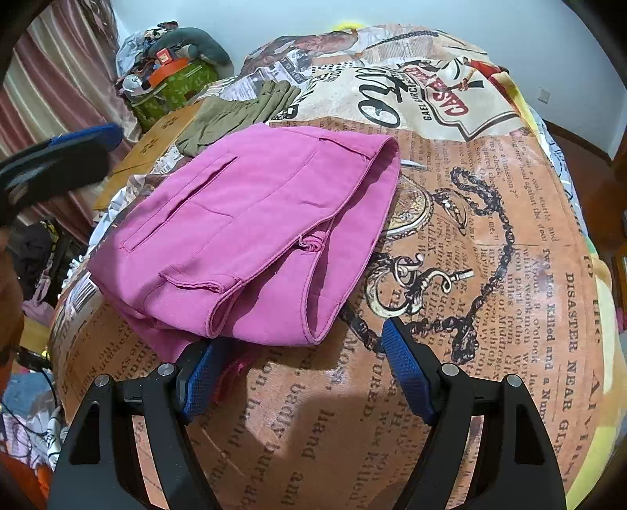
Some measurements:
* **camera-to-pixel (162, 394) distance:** 2.3in
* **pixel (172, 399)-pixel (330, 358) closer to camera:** pixel (172, 399)
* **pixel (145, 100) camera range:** 44.8in
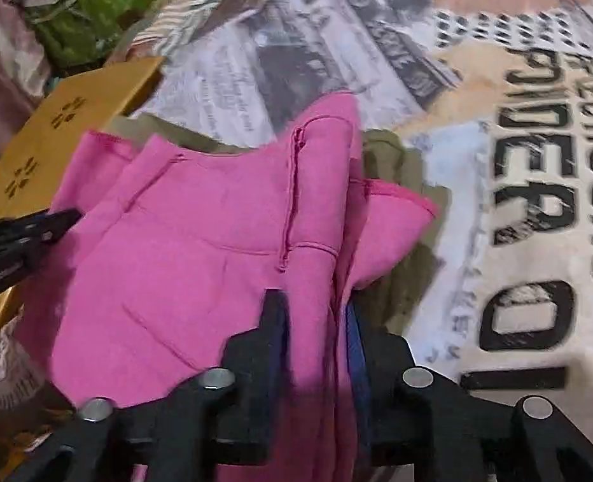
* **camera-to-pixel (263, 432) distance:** 2.7in
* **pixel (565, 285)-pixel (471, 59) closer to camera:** pixel (565, 285)
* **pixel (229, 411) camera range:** 2.9in
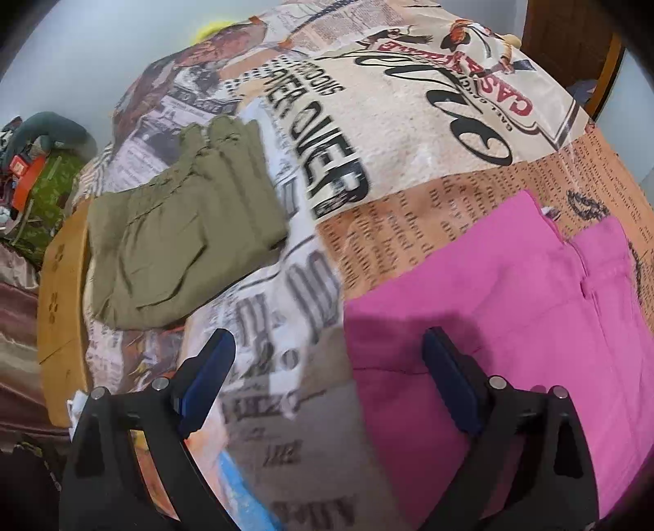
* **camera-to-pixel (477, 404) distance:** 2.4in
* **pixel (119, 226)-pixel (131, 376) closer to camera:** pixel (131, 376)
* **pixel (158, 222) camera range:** 8.6in
